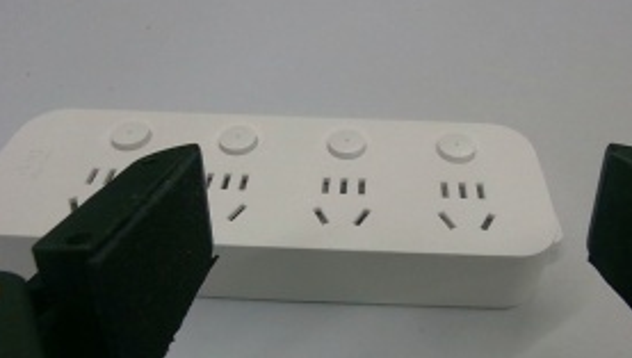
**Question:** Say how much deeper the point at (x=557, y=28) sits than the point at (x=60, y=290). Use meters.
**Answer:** Approximately 0.244m

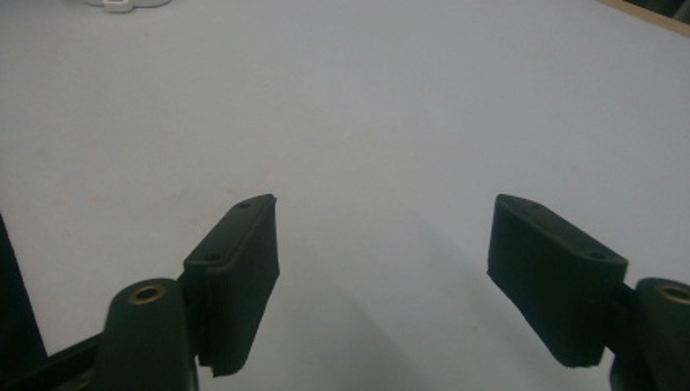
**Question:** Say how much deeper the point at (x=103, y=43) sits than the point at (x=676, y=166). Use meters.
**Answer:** Approximately 0.036m

